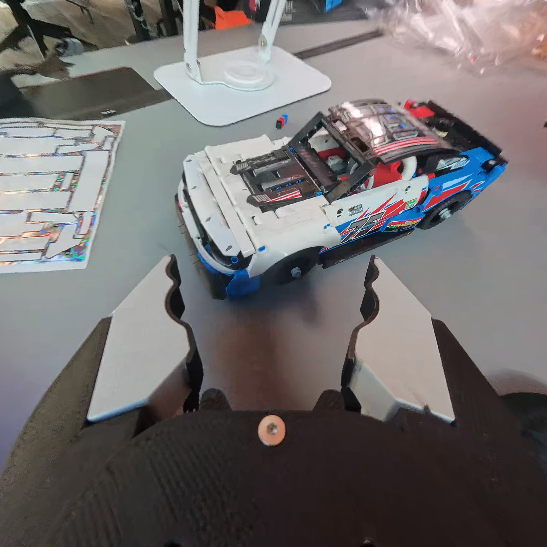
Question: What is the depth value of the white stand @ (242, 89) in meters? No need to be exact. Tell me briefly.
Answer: Around 0.32 metres.

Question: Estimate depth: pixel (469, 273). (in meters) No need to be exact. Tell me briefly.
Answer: 0.20 metres from the camera.

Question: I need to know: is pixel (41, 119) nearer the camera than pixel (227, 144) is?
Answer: No.

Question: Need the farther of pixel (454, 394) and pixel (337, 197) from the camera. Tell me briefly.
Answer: The more distant is pixel (337, 197).

